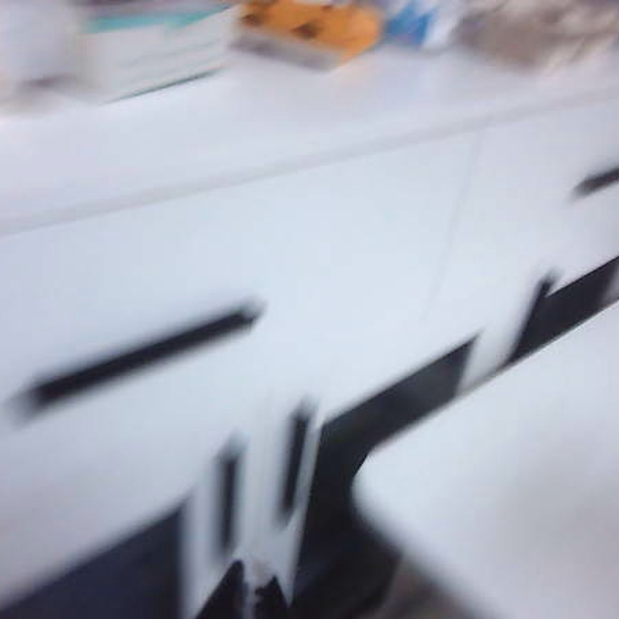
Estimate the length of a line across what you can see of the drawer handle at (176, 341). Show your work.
Real size ~ 15.5 cm
Opposite edges: (28, 400), (261, 308)
Apparent size = sqrt((261 - 28)**2 + (400 - 308)**2) = 251 px
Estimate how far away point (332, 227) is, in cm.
42.4
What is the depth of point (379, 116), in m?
0.399
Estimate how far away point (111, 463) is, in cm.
40.6
